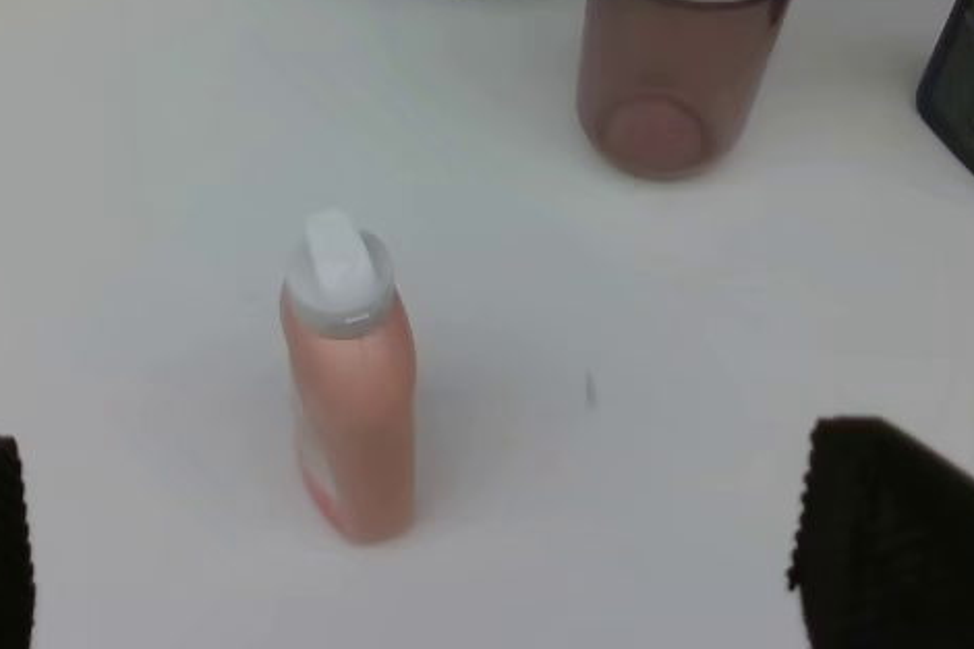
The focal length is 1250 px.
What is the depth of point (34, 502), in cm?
39.3
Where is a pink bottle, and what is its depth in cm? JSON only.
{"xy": [351, 403], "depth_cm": 32.1}
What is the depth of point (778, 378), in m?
0.417
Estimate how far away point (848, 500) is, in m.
0.111
